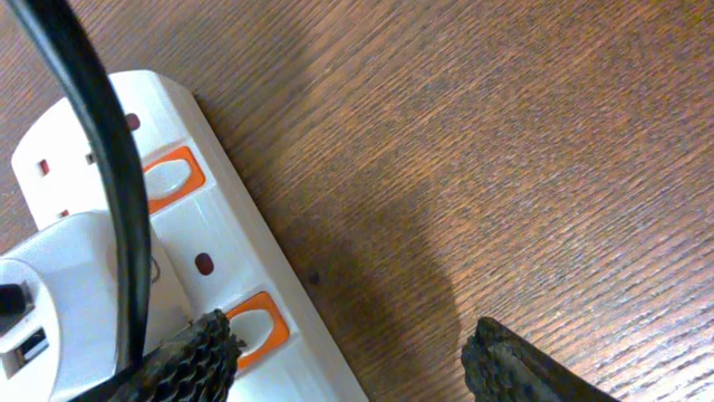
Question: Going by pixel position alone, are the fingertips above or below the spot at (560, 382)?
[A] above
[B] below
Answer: A

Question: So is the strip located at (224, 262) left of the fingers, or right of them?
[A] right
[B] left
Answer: B

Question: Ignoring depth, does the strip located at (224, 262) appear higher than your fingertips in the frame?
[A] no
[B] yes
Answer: B

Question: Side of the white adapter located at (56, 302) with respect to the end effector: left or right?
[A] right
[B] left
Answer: B

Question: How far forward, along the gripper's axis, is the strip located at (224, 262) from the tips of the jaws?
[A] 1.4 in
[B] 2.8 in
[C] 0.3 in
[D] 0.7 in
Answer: D

